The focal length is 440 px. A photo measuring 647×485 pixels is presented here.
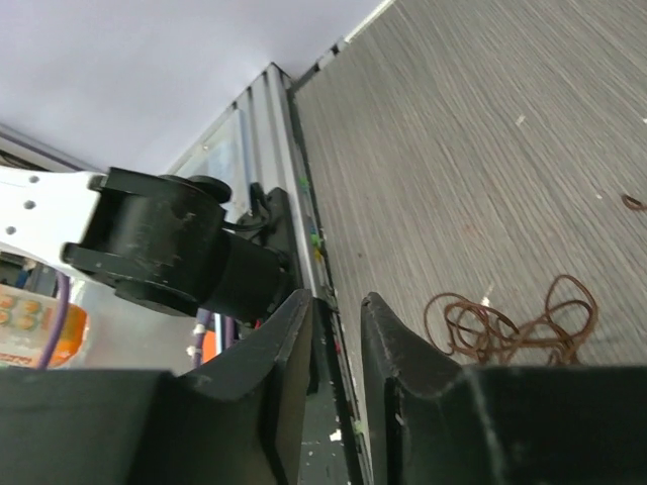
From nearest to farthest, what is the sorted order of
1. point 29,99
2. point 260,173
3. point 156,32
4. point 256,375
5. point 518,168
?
point 256,375
point 518,168
point 260,173
point 156,32
point 29,99

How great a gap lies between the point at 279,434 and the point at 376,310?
0.04m

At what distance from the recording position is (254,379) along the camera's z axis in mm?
75

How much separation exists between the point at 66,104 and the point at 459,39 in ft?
1.56

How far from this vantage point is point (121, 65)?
0.53 meters

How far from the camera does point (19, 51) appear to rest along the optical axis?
0.50 metres

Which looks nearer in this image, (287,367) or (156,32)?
(287,367)

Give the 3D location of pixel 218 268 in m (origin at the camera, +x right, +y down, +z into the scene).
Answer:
(-0.070, 0.018, 0.299)

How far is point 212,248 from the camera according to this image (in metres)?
0.29

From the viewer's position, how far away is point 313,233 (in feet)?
1.23

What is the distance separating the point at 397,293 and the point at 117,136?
0.48m

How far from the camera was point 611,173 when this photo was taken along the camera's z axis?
8.61 inches

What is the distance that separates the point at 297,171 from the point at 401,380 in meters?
0.37

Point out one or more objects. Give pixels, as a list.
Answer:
- brown cable (512,343)

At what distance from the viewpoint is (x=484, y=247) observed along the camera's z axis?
0.832ft

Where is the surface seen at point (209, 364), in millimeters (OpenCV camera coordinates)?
(-22, 24, 87)

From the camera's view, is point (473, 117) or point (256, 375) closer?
point (256, 375)

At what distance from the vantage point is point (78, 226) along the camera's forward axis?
0.877 feet
